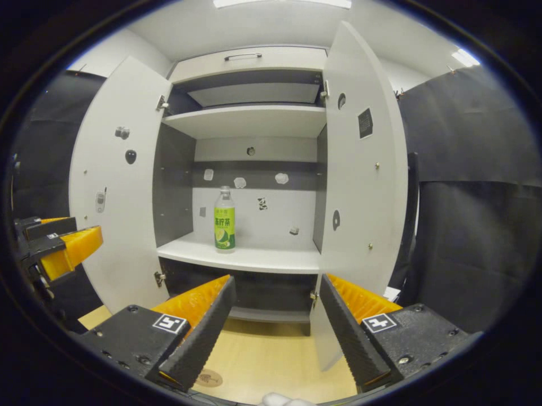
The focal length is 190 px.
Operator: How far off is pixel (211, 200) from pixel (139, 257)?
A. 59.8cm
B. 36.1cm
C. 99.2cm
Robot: B.
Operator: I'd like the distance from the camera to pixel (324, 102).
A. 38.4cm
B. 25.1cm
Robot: A.
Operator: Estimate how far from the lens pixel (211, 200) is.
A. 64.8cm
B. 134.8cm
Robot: A.
